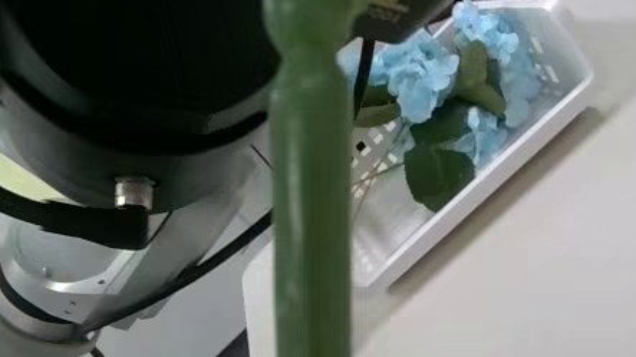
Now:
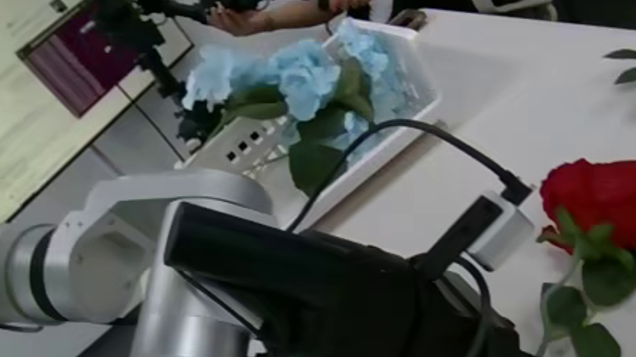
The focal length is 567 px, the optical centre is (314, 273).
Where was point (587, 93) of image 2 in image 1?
out of view
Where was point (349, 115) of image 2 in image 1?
[473, 111]
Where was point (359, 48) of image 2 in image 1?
[482, 29]
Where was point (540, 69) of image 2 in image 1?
out of view
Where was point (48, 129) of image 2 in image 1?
hidden
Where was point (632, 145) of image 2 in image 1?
out of view
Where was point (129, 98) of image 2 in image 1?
hidden
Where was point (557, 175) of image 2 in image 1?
out of view
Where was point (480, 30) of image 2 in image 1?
out of view
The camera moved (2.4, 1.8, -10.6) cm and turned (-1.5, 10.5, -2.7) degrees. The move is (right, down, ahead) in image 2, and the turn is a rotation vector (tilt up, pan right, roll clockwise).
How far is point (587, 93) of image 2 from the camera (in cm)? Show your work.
Same point in image 1: out of view, so can't triangulate
Depth ≈ 60.7 cm
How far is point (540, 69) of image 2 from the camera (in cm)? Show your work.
Same point in image 1: out of view, so can't triangulate
Depth ≈ 69.5 cm
